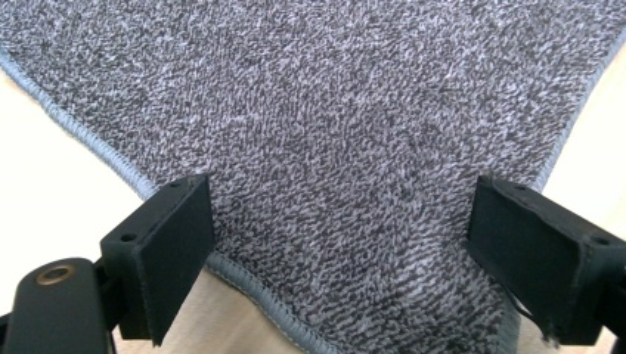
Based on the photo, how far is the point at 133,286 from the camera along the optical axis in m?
0.07

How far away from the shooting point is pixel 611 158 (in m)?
0.14

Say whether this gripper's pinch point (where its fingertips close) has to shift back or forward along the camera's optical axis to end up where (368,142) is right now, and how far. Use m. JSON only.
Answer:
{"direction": "forward", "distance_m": 0.030}

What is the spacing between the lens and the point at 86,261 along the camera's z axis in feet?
0.21

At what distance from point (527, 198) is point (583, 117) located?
0.362 ft

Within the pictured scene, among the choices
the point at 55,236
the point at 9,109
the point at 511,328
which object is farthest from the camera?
the point at 9,109

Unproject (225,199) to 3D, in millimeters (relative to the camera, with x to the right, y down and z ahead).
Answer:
(-37, 9, 134)

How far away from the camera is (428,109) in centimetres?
15.1

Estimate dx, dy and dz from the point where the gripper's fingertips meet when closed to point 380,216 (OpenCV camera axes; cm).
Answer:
(1.8, 0.8, 1.7)

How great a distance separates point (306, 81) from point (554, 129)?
118 millimetres

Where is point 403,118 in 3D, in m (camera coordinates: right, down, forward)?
(0.042, -0.027, 0.149)

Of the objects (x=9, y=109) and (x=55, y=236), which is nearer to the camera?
(x=55, y=236)

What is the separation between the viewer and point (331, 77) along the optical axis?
16.0cm

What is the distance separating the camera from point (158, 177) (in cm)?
14.0

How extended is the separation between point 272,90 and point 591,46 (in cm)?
16.5

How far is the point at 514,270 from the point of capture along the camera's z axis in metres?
0.08

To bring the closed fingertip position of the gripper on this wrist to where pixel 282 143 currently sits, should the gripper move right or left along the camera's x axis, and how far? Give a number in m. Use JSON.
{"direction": "left", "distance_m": 0.023}

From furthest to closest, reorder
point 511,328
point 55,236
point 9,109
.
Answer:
1. point 9,109
2. point 55,236
3. point 511,328

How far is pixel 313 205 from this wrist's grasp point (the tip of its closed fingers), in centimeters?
1.8

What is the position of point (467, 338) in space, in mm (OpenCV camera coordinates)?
(55, 58, 114)

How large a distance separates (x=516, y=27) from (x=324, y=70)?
0.351 feet

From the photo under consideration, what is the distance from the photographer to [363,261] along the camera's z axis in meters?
0.12

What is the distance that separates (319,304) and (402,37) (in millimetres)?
139

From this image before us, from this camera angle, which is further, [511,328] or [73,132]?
[73,132]

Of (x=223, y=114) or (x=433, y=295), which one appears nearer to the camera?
(x=433, y=295)

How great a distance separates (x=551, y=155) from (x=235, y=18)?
169mm

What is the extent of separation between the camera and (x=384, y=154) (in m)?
0.14
